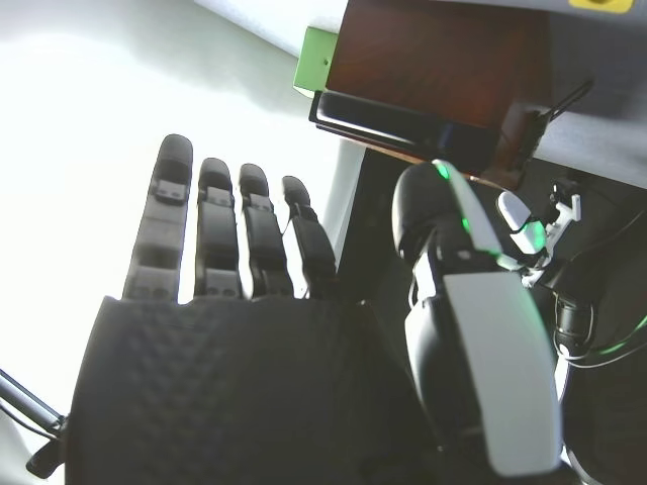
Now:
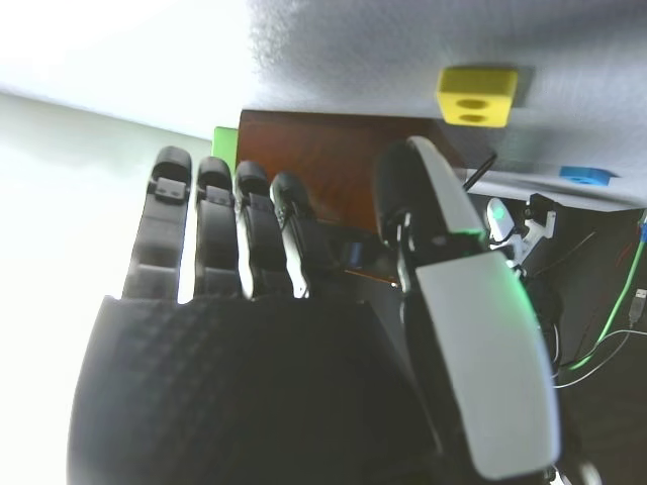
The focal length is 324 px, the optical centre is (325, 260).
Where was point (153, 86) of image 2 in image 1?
out of view
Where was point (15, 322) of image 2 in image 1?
[98, 195]
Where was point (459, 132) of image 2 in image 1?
[567, 39]
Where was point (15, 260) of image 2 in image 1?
[106, 135]
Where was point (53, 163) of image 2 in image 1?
[150, 46]
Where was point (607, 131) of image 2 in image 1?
out of view
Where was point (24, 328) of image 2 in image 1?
[104, 203]
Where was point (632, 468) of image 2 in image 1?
[638, 459]
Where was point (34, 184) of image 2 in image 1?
[132, 64]
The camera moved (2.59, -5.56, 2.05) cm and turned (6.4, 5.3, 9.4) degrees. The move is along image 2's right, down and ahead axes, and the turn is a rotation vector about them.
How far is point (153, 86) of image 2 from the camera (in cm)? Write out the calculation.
Match in image 1: out of view, so can't triangulate
Depth ≈ 18.2 cm
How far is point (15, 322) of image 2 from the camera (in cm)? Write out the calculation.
Match in image 1: (98, 195)
Lens distortion: too large to triangulate
Depth ≈ 32.5 cm
